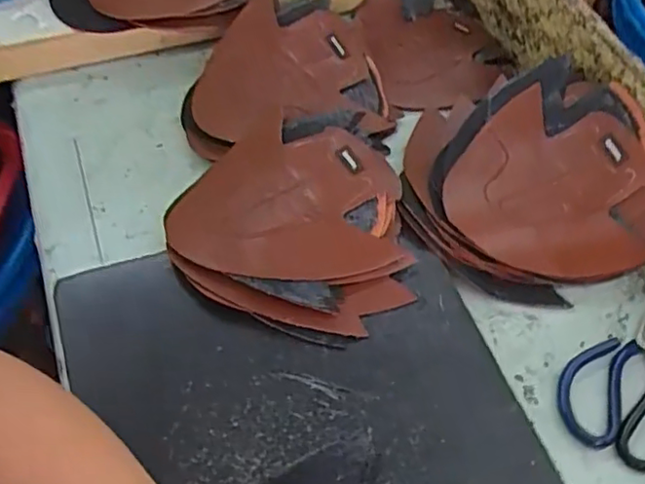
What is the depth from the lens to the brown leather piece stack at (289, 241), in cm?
51.6
